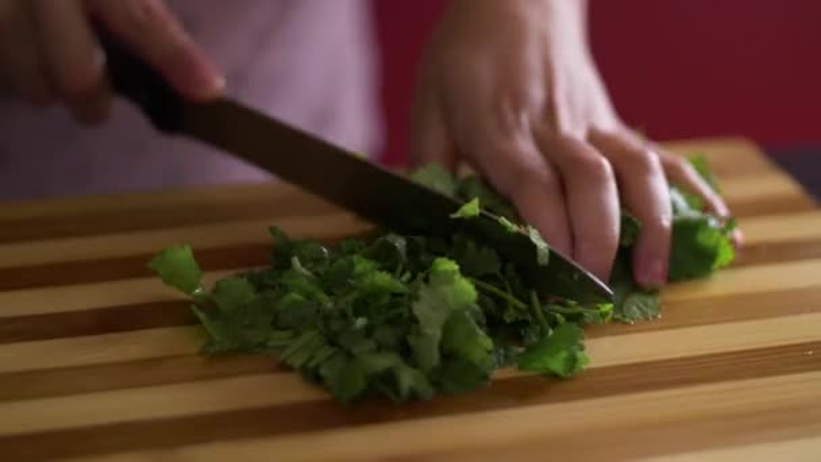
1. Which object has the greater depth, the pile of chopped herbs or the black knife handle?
The black knife handle
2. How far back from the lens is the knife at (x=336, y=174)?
65.0 centimeters
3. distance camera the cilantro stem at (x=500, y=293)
58.2 centimeters
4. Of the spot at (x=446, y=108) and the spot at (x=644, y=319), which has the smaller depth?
The spot at (x=644, y=319)
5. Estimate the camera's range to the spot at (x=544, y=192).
62.9 centimeters
